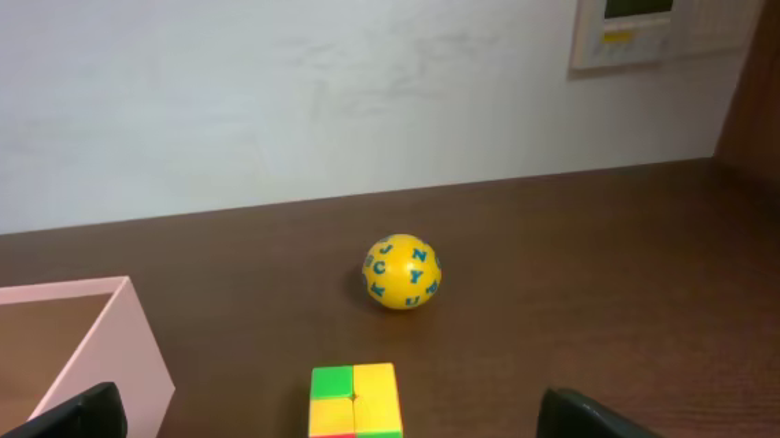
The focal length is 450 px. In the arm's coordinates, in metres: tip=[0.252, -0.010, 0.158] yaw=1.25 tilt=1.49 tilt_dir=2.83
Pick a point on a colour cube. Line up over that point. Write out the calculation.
Colour cube: at (355, 423)
Spot straight below the gripper: below the image
Offset right in the image ≈ -0.003 m
Offset up in the image ≈ 0.092 m
Image right, in the arm's axes = (cos(yaw), sin(yaw)) = (cos(1.25), sin(1.25)) = (0.315, 0.949)
Image up, in the arm's axes = (-sin(yaw), cos(yaw)) = (-0.949, 0.315)
Move = offset right × image right + offset up × image up = -0.003 × (0.315, 0.949) + 0.092 × (-0.949, 0.315) = (-0.088, 0.026) m
Target = tip + move = (0.252, -0.010) + (-0.088, 0.026) = (0.164, 0.016) m
Distance to move = √((-0.088)² + 0.026²) = 0.092 m
Already lined up (within 0.02 m)? 0.092 ≥ 0.02, so no
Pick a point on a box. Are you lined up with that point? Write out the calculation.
Box: at (10, 348)
Spot straight below the gripper: below the image
Offset right in the image ≈ -0.244 m
Offset up in the image ≈ 0.166 m
Image right, in the arm's axes = (cos(yaw), sin(yaw)) = (cos(1.25), sin(1.25)) = (0.315, 0.949)
Image up, in the arm's axes = (-sin(yaw), cos(yaw)) = (-0.949, 0.315)
Move = offset right × image right + offset up × image up = -0.244 × (0.315, 0.949) + 0.166 × (-0.949, 0.315) = (-0.234, -0.179) m
Target = tip + move = (0.252, -0.010) + (-0.234, -0.179) = (0.018, -0.189) m
Distance to move = √((-0.234)² + (-0.179)²) = 0.295 m
Lined up (within 0.02 m)? 0.295 ≥ 0.02, so no
